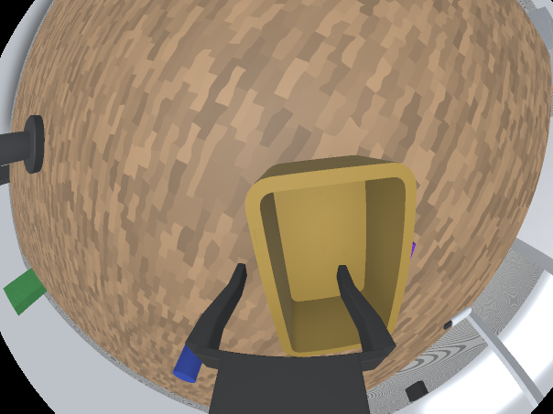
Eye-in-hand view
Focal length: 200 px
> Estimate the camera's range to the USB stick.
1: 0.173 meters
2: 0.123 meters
1: 0.173 meters
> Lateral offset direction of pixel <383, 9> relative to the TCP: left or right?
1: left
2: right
2: right
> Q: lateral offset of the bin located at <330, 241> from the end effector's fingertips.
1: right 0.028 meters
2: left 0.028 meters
1: right 0.028 meters
